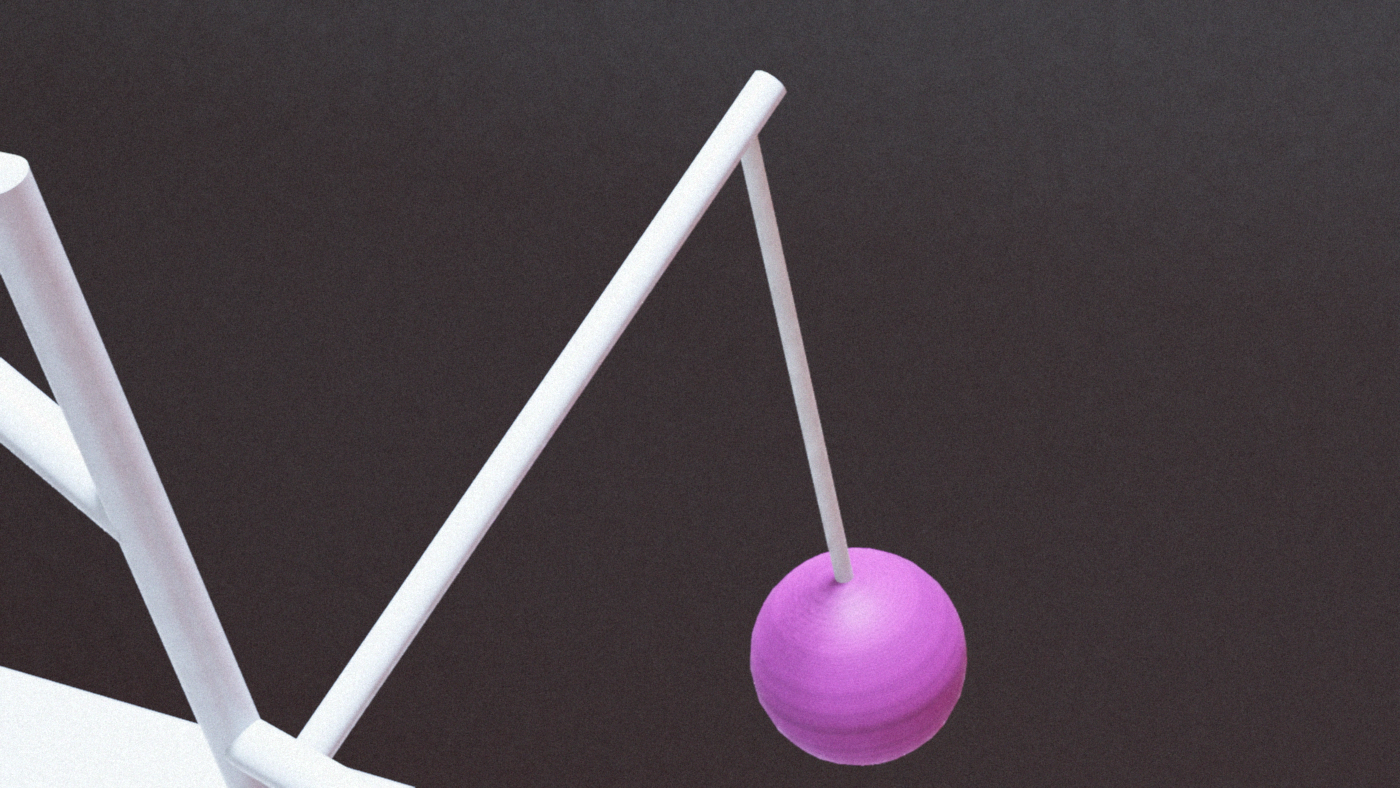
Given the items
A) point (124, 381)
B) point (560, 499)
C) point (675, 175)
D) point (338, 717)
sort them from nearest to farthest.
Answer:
1. point (338, 717)
2. point (675, 175)
3. point (560, 499)
4. point (124, 381)

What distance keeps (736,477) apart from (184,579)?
71.2 cm

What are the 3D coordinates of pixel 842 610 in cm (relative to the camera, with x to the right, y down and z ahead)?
(2.7, 4.2, 57.3)

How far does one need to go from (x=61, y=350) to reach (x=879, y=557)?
8.63 inches

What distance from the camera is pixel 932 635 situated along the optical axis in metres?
0.58

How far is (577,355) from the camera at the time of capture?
0.49 metres

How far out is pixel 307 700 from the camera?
4.633 ft

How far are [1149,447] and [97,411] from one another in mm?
655

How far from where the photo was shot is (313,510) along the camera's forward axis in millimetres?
1300

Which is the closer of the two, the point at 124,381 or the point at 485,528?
the point at 485,528

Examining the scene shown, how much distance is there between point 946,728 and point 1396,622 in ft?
0.73

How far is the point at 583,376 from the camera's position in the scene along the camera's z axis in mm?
493

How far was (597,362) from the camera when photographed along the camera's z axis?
0.49 meters

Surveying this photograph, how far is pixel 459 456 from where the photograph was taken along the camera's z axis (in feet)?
4.01

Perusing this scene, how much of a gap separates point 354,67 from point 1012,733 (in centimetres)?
36.2

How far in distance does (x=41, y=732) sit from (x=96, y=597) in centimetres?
52.9

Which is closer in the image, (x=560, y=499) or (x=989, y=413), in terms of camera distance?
(x=989, y=413)

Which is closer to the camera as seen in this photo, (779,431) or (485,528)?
(485,528)

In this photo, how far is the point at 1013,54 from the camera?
935mm

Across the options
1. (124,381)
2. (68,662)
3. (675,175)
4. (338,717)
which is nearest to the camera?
(338,717)

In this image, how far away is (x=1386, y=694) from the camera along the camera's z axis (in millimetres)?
1051

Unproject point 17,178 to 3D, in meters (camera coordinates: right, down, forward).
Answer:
(-0.089, -0.028, 0.390)

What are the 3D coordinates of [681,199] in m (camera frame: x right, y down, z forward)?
(-0.003, -0.033, 0.500)
